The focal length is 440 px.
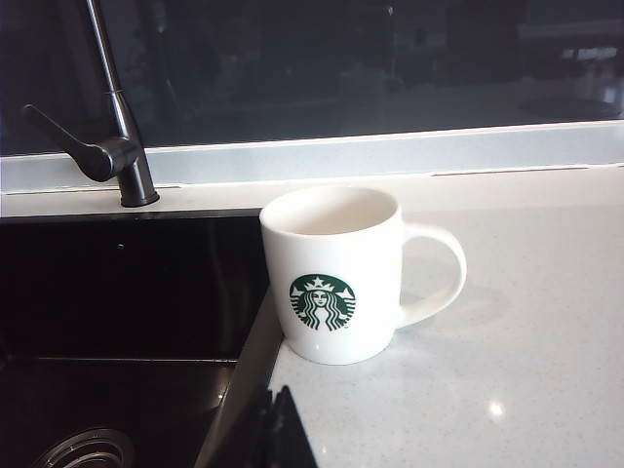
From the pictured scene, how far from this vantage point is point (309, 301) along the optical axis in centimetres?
25.3

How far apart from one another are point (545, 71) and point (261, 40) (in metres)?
0.346

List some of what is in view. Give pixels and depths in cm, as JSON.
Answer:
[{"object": "counter", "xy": [508, 370], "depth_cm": 25.0}]

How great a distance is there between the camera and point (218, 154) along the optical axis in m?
0.609

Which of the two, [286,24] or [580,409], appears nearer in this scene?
[580,409]

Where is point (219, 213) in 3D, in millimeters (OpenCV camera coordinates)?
(-111, -22, 505)

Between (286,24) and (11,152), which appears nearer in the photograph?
(286,24)

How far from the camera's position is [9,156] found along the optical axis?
25.91 inches

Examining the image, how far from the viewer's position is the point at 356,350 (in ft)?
0.878

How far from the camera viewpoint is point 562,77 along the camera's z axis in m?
0.532

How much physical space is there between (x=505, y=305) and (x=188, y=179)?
467mm

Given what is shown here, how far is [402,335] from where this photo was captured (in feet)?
0.940

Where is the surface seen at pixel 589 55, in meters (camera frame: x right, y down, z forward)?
(0.317, -0.207, 0.518)

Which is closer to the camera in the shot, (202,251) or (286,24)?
(202,251)

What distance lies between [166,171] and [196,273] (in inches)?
10.03

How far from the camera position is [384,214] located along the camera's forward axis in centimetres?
29.5

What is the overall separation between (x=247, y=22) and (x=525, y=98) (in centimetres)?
35.4

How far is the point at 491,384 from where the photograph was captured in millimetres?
242
